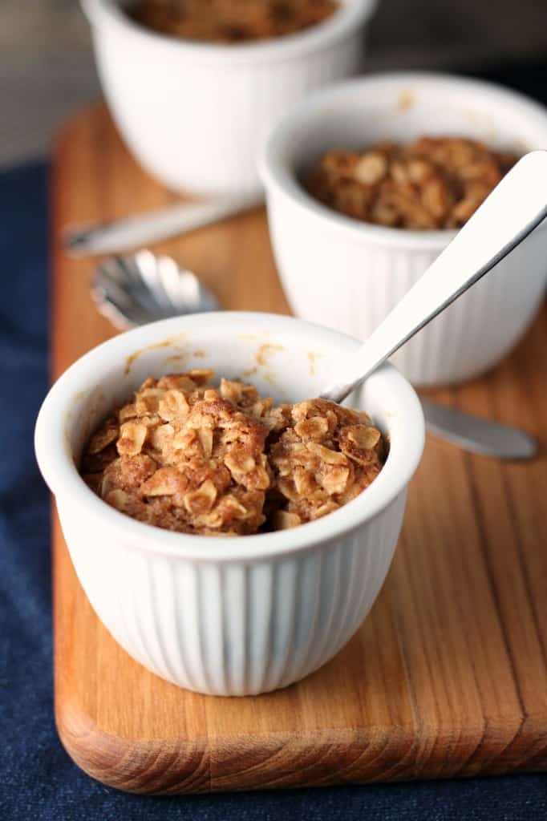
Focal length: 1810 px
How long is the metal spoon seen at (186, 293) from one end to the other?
Around 153 mm

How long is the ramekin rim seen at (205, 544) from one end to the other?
Around 86 mm

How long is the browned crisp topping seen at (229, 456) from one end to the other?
Around 72 mm

